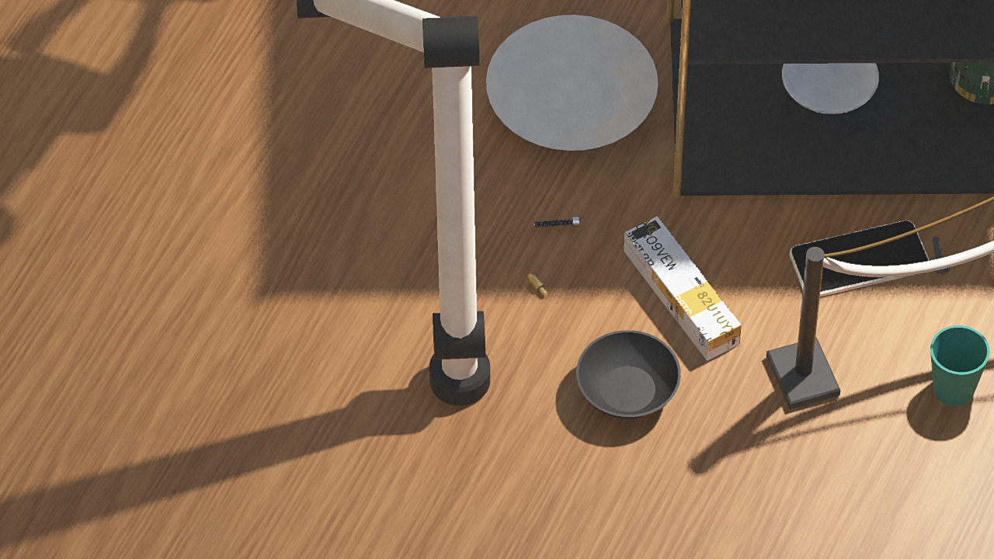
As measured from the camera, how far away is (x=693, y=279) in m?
4.673

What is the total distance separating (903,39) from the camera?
459.9cm

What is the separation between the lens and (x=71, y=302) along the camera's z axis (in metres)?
4.708

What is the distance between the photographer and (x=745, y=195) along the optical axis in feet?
15.719

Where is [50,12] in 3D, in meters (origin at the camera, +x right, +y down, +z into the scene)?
(-0.540, -0.323, 4.954)

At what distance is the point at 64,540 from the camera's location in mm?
4523

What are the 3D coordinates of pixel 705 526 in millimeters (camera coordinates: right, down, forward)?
(231, 274, 4529)

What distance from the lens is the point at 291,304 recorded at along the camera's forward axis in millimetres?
4704

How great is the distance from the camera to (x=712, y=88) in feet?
15.992

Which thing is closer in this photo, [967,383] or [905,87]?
[967,383]

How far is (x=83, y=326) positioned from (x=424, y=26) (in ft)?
2.271

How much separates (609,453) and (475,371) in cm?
17.7

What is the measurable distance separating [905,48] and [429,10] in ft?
2.145

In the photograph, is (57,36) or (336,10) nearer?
(336,10)

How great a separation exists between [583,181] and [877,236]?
351 mm

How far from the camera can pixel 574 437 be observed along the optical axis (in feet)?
15.085
